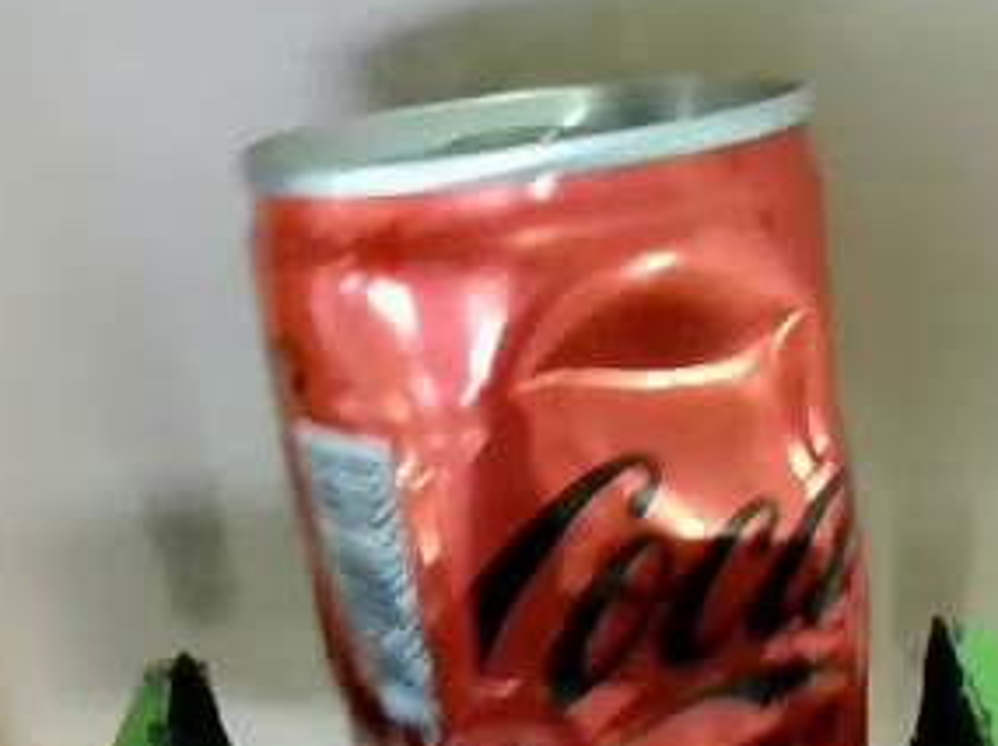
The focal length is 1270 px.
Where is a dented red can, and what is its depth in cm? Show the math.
Position in the image: (572, 667)
Edges: (325, 629), (864, 567)
Apparent size = √((864 − 325)² + (629 − 567)²) = 543 px
True size ≈ 4.8 cm
Distance = focal length × true size / apparent size = 1270 × 4.8 / 543 = 11.2 cm
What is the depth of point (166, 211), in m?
0.140
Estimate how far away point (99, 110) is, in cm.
13.6
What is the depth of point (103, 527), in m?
0.154
